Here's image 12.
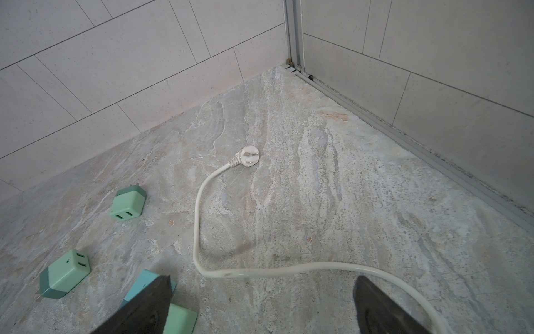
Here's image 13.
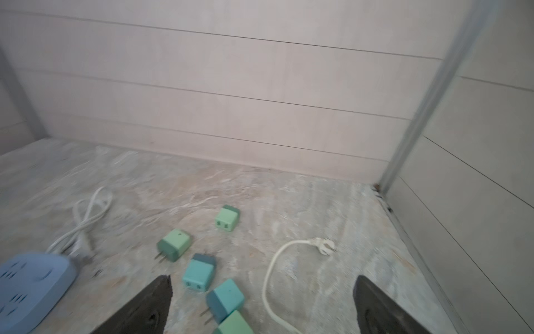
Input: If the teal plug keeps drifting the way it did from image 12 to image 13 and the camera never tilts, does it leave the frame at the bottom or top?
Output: bottom
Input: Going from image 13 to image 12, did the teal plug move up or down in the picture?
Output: up
